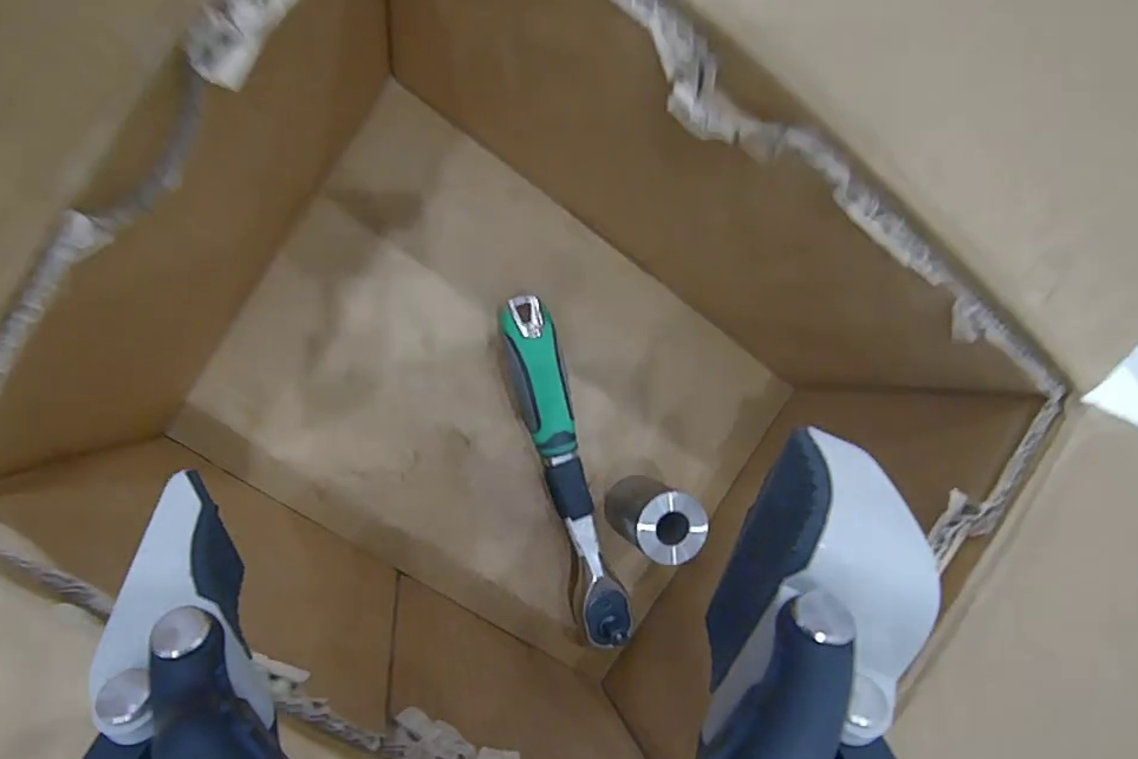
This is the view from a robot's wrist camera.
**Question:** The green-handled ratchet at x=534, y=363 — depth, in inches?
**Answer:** 11.6 in

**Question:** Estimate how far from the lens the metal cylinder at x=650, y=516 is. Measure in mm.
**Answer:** 290 mm

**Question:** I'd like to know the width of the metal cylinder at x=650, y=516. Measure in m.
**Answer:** 0.035 m

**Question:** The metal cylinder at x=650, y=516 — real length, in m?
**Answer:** 0.059 m

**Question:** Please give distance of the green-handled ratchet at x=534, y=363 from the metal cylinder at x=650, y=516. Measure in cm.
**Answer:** 9.8 cm

